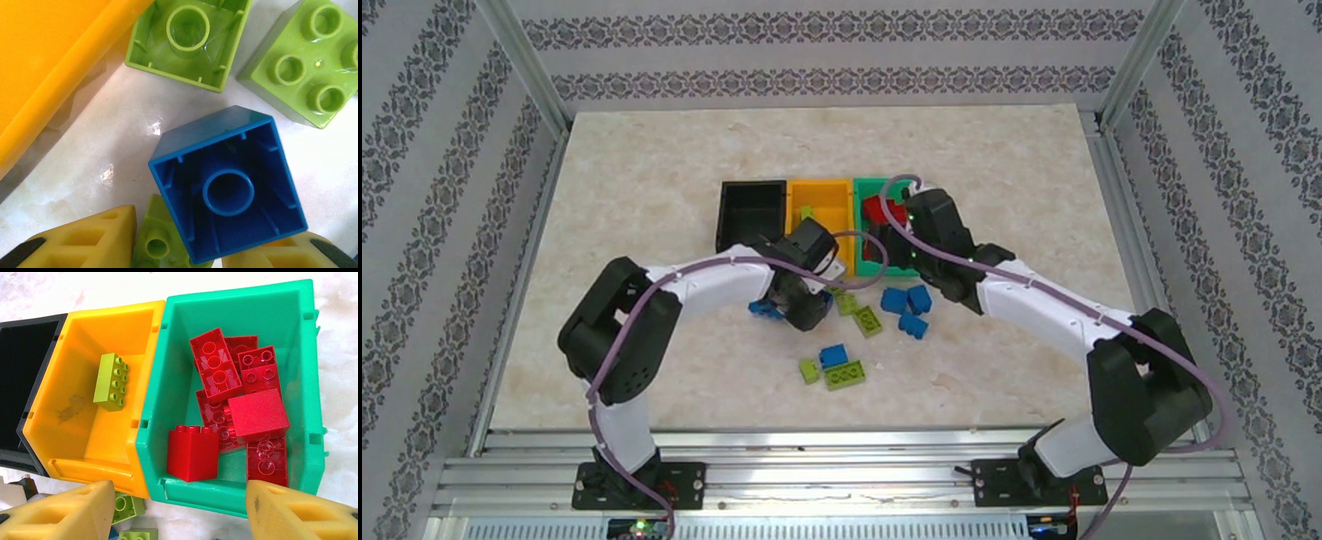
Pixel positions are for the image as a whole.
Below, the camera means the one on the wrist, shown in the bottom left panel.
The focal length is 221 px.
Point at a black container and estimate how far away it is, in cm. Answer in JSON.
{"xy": [22, 384], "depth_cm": 31.1}
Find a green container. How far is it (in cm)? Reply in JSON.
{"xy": [224, 494], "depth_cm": 16.5}
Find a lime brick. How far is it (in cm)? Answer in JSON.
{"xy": [112, 381], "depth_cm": 25.5}
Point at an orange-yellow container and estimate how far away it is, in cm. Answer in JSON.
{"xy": [95, 456], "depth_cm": 26.0}
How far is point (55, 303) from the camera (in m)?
0.405
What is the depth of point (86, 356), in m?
0.263
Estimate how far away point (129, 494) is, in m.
0.202
